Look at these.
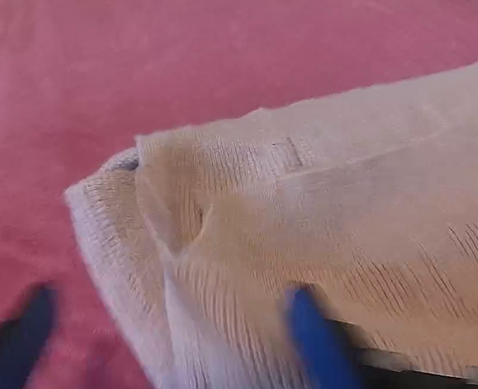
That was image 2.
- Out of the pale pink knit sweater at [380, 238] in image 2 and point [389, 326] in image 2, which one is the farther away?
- The pale pink knit sweater at [380, 238] in image 2
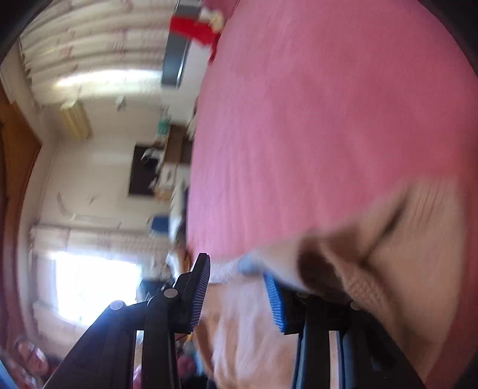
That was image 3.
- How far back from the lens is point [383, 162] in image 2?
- Around 7.7 inches
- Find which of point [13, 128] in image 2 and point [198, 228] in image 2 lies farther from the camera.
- Point [13, 128] in image 2
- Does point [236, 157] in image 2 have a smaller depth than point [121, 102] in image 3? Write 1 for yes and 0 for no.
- 1
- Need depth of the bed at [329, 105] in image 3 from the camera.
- Around 4.0 inches
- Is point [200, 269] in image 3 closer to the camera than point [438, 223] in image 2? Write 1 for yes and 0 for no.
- 1
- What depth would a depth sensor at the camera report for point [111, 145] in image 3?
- Around 84.8 inches
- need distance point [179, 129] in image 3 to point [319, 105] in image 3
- Around 95.1 inches
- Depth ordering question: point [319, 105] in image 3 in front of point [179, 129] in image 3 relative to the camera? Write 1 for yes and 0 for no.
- 1
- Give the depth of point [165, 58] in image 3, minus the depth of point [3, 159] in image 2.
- 37.5 inches
